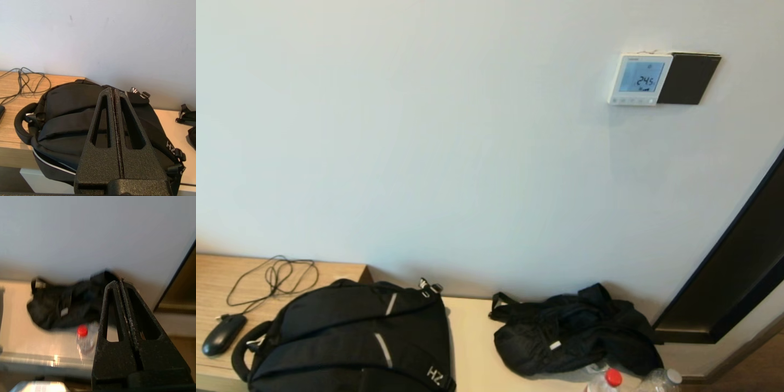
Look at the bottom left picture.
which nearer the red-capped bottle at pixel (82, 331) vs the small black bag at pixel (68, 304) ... red-capped bottle
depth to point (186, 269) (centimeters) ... 71
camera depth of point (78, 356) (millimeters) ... 670
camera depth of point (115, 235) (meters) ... 0.58
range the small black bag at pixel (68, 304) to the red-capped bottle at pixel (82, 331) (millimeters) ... 210
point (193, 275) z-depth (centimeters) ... 75
